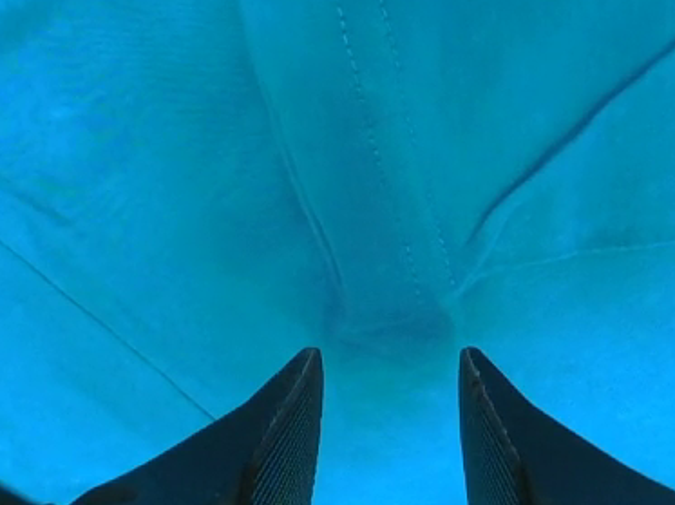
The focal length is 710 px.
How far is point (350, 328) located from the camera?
0.522 feet

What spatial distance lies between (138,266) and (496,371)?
79 mm

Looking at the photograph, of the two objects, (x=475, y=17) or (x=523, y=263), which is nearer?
(x=475, y=17)

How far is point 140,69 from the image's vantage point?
13.1 centimetres

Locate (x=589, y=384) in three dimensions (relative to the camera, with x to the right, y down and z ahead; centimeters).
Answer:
(5.9, 3.1, 16.1)

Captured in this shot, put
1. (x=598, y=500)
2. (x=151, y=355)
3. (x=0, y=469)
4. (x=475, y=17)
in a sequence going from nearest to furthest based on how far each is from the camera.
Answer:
1. (x=598, y=500)
2. (x=475, y=17)
3. (x=151, y=355)
4. (x=0, y=469)

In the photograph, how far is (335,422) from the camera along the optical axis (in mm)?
177

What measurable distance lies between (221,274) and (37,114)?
0.153ft

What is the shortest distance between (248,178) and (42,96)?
4.0 centimetres

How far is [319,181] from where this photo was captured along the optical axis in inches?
5.47

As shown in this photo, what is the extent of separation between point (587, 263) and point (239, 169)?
2.85 inches

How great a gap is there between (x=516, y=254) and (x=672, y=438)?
6.9 centimetres

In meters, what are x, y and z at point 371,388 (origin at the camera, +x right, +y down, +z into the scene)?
(0.008, 0.032, 0.169)

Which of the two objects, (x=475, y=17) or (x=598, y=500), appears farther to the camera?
(x=475, y=17)

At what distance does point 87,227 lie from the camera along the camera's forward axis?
151mm

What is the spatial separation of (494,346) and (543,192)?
0.132ft

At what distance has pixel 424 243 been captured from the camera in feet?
0.47

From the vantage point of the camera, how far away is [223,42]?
0.13 meters

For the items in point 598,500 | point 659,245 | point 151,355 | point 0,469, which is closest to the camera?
point 598,500

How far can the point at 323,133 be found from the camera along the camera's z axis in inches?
5.24

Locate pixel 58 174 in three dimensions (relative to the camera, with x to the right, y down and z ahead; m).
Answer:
(-0.055, -0.015, 0.145)

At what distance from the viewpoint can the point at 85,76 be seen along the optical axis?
0.435ft
